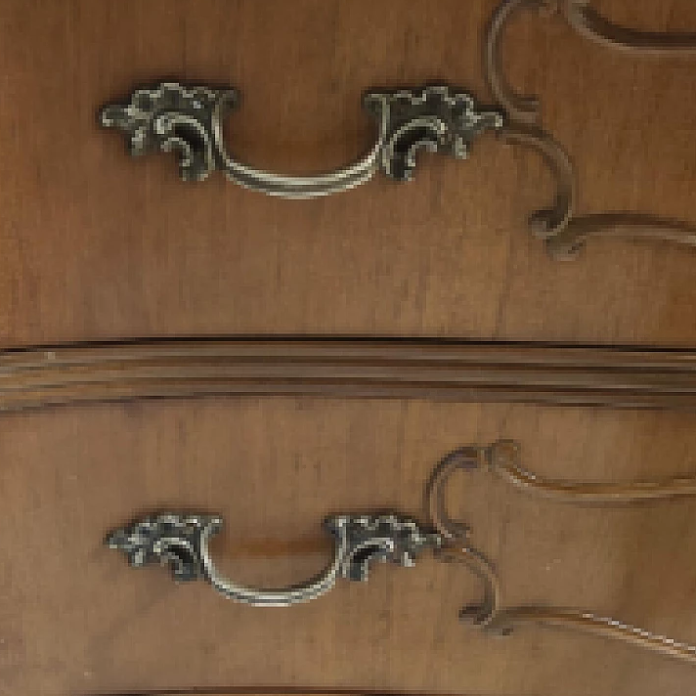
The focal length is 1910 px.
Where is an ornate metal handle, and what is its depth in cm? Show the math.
Location: (206, 147)
Endpoints: (101, 123), (500, 130)
Size in the image = √((500 - 101)² + (130 - 123)²) = 399 px
Real size ≈ 15.7 cm
Depth = focal length × real size / size in the image = 1910 × 15.7 / 399 = 75.2 cm
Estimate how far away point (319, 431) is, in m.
0.825
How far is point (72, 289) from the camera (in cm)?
78.5
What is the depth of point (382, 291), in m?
0.789
